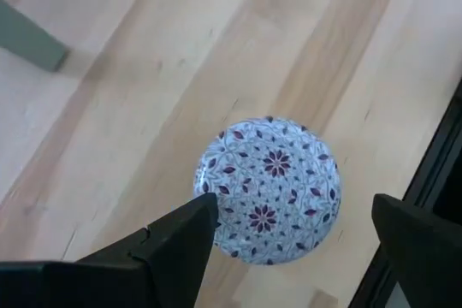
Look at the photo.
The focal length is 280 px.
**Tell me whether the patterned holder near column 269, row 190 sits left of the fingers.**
Yes

